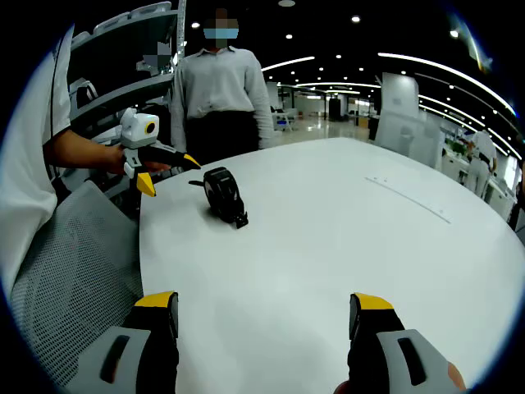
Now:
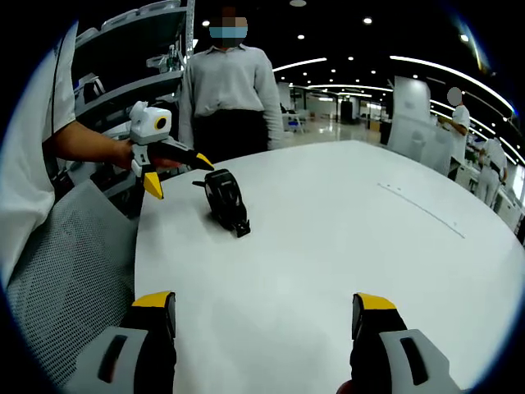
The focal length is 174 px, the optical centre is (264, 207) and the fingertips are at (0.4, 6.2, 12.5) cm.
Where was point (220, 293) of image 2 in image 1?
[220, 290]
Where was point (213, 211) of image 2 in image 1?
[212, 206]
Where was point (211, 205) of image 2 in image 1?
[209, 201]
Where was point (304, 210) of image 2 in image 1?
[297, 203]
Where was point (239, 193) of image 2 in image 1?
[237, 188]
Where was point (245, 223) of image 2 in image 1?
[243, 215]
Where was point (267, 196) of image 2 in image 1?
[261, 192]
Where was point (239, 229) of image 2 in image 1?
[238, 221]
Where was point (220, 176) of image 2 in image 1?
[218, 173]
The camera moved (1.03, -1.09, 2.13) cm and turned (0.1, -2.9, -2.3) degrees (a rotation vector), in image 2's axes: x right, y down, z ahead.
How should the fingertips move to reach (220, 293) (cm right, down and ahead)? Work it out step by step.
Match in image 1: (220, 290)
Lens distortion: too large to triangulate
Estimated depth ≈ 17.9 cm
Right of the camera ≈ -5.2 cm
Down from the camera ≈ 9.8 cm
Offset = (right, down, depth) − fingertips = (-5.2, 9.8, 17.9) − (0.4, 6.2, 12.5) = (-5.6, 3.6, 5.4) cm
Would closing now pinch that exact spot? no
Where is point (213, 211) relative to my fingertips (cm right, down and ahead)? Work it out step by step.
Match in image 1: (212, 206)
Lens distortion: small
With the camera's turn undone = (212, 206) rotated by (-0.1, 2.9, 2.3) degrees = (222, 204)
Shift in x = 222 − 213 = 9 px, too small to triangulate
Estimated depth ≈ 30.8 cm
Right of the camera ≈ -9.3 cm
Down from the camera ≈ 0.6 cm
Offset = (right, down, depth) − fingertips = (-9.3, 0.6, 30.8) − (0.4, 6.2, 12.5) = (-9.7, -5.6, 18.3) cm
Would closing now pinch that exact spot? no
